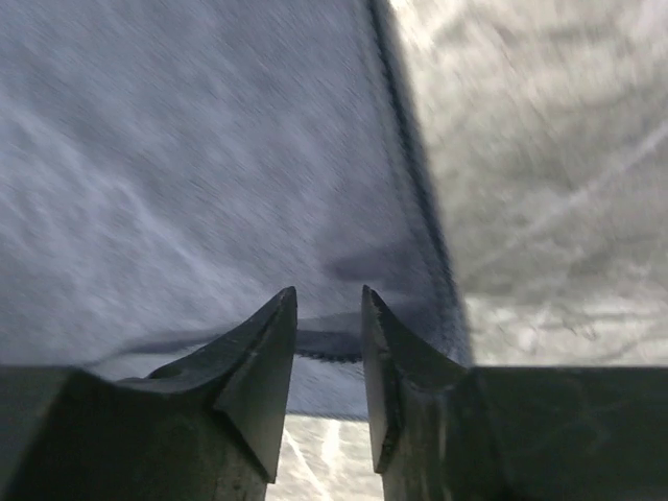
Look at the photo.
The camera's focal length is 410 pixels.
1. Give an estimate of the distance between the point at (x=304, y=171) and the point at (x=640, y=354). In mm, please.
around 134 mm
2. does the point at (x=253, y=443) sit closer to the lens than the point at (x=593, y=349) does
yes
3. Tell me the distance from the viewpoint to the point at (x=640, y=354). In mm, please.
around 141 mm
4. Does the camera see the point at (x=304, y=171) at a greater distance than the point at (x=575, y=147)?
yes
5. Say the depth of the point at (x=135, y=64). In mm, please.
around 151 mm
